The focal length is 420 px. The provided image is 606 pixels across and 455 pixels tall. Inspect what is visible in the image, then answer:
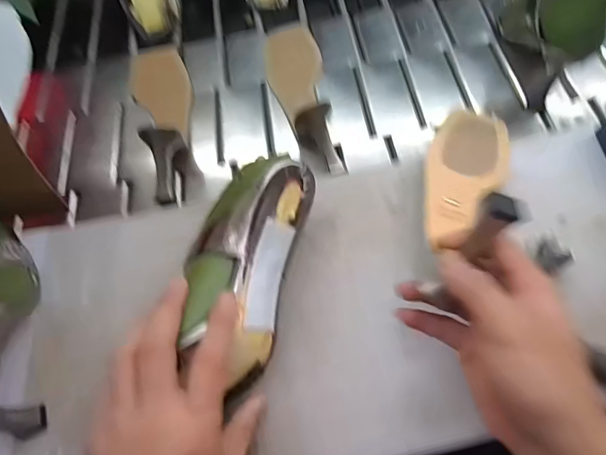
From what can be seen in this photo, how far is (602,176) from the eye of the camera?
1.312ft

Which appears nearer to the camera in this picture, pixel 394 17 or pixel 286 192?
pixel 286 192

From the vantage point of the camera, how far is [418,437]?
332 millimetres

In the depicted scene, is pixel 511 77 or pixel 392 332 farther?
pixel 511 77

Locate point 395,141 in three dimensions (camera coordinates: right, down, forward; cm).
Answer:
(11.4, -10.7, 50.5)

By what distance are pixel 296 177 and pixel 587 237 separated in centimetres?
27.5

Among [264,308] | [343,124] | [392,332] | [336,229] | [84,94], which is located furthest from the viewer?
[84,94]

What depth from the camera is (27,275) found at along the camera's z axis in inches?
15.31

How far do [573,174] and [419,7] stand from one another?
348 millimetres

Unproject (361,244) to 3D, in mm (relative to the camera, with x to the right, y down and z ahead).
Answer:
(56, 15, 393)

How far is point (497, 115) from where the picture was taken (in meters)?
0.513

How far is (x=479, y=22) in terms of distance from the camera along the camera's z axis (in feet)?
1.877

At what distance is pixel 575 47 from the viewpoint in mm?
405

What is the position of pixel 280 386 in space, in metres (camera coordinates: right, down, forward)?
(-0.018, 0.129, 0.353)

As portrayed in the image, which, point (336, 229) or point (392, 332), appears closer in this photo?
point (392, 332)

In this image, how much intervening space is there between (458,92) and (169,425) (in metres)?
0.485

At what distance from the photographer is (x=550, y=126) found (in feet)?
1.629

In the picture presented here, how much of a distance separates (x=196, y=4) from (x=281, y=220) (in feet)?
1.640

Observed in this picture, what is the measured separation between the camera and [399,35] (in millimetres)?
576

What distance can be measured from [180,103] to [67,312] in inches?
11.77

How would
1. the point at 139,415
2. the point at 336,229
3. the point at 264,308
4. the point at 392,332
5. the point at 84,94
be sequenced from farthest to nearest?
the point at 84,94
the point at 336,229
the point at 392,332
the point at 264,308
the point at 139,415

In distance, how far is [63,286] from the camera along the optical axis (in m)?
0.402

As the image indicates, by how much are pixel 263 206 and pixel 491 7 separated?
48.8 cm
